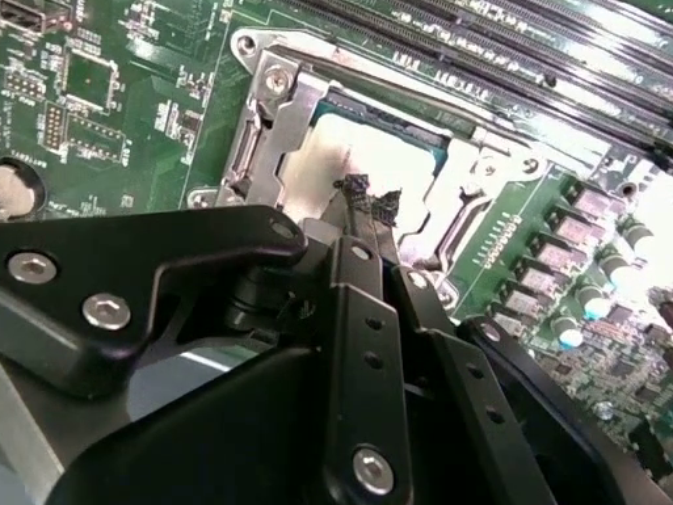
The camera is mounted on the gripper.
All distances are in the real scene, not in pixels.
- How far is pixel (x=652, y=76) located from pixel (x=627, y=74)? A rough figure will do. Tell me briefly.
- Looks like 7 millimetres.
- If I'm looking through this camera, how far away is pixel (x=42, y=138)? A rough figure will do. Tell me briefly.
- Somewhere near 174 millimetres.
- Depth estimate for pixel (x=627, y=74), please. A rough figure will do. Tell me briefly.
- I'd estimate 146 millimetres.
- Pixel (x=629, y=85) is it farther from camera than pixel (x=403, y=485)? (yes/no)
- yes
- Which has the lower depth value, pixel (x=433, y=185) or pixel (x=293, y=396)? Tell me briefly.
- That would be pixel (x=293, y=396).
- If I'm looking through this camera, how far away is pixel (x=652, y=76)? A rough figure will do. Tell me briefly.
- Depth: 146 millimetres.
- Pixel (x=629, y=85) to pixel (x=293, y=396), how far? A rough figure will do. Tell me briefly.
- Roughly 132 millimetres.
